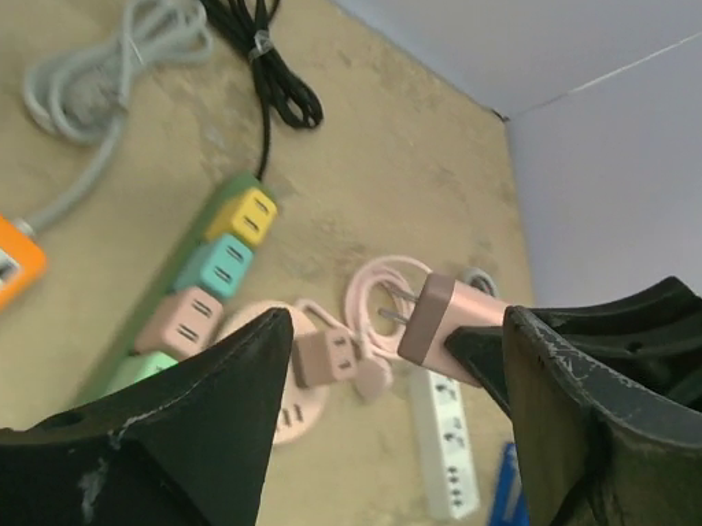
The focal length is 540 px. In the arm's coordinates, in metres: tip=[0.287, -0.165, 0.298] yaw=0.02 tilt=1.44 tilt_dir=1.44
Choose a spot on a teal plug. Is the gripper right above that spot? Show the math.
Teal plug: at (217, 266)
Going straight down, the gripper lands at: (37, 434)
Offset right in the picture ≈ 0.045 m
Offset up in the picture ≈ 0.100 m
Picture right, in the arm's axes = (cos(yaw), sin(yaw)) = (cos(0.02), sin(0.02)) = (1.000, 0.020)
Picture up, in the arm's axes = (-sin(yaw), cos(yaw)) = (-0.020, 1.000)
Move = offset right × picture right + offset up × picture up = 0.045 × (1.000, 0.020) + 0.100 × (-0.020, 1.000) = (0.043, 0.101) m
Goal = tip + move = (0.287, -0.165) + (0.043, 0.101) = (0.330, -0.064) m
Distance to move = √(0.043² + 0.101²) = 0.110 m
Lined up (within 0.02 m)? 0.110 ≥ 0.02, so no
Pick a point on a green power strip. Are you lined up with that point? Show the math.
Green power strip: at (180, 248)
Going straight down, the gripper lands at: (37, 434)
Offset right in the picture ≈ 0.048 m
Offset up in the picture ≈ 0.138 m
Picture right, in the arm's axes = (cos(yaw), sin(yaw)) = (cos(0.02), sin(0.02)) = (1.000, 0.020)
Picture up, in the arm's axes = (-sin(yaw), cos(yaw)) = (-0.020, 1.000)
Move = offset right × picture right + offset up × picture up = 0.048 × (1.000, 0.020) + 0.138 × (-0.020, 1.000) = (0.045, 0.139) m
Goal = tip + move = (0.287, -0.165) + (0.045, 0.139) = (0.332, -0.026) m
Distance to move = √(0.045² + 0.139²) = 0.146 m
Lined up (within 0.02 m)? 0.146 ≥ 0.02, so no
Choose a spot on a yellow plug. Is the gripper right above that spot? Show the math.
Yellow plug: at (247, 217)
Going straight down, the gripper lands at: (37, 434)
Offset right in the picture ≈ 0.059 m
Offset up in the picture ≈ 0.144 m
Picture right, in the arm's axes = (cos(yaw), sin(yaw)) = (cos(0.02), sin(0.02)) = (1.000, 0.020)
Picture up, in the arm's axes = (-sin(yaw), cos(yaw)) = (-0.020, 1.000)
Move = offset right × picture right + offset up × picture up = 0.059 × (1.000, 0.020) + 0.144 × (-0.020, 1.000) = (0.056, 0.145) m
Goal = tip + move = (0.287, -0.165) + (0.056, 0.145) = (0.343, -0.020) m
Distance to move = √(0.056² + 0.145²) = 0.155 m
Lined up (within 0.02 m)? 0.155 ≥ 0.02, so no
